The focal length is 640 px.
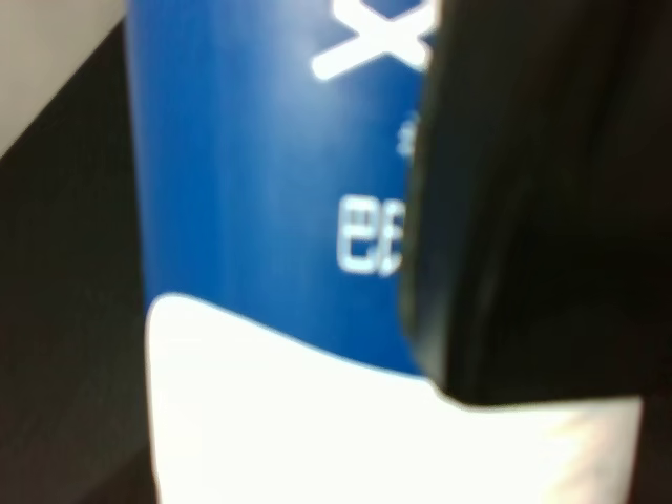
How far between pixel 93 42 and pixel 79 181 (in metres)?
0.137

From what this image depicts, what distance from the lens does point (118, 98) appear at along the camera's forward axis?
53.7 centimetres

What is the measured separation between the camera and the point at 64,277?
474 millimetres

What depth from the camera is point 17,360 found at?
453 mm

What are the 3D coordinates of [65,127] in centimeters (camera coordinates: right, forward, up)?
(-22.3, 53.5, 10.0)

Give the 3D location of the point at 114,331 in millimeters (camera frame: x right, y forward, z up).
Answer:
(-153, 448, -58)

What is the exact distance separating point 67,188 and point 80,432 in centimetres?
19.4

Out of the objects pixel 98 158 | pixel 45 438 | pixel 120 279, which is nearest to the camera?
pixel 45 438

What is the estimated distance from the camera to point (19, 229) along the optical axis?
1.644ft

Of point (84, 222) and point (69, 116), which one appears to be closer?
point (84, 222)

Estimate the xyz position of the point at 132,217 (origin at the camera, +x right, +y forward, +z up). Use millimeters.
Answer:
(-152, 485, 23)

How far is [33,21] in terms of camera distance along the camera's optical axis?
1.736ft

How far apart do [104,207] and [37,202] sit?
6.0 centimetres

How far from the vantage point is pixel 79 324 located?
1.494ft

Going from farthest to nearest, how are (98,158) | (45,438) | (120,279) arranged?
(98,158)
(120,279)
(45,438)

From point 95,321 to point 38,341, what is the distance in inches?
1.70

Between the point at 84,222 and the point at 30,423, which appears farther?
the point at 84,222

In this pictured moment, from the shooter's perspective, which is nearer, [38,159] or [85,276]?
[85,276]

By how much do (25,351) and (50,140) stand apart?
0.181m

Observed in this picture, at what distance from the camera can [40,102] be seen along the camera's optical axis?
0.544 m

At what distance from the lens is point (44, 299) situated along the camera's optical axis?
470mm

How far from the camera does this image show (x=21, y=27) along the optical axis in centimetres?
52.5

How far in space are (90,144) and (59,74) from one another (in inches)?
3.06
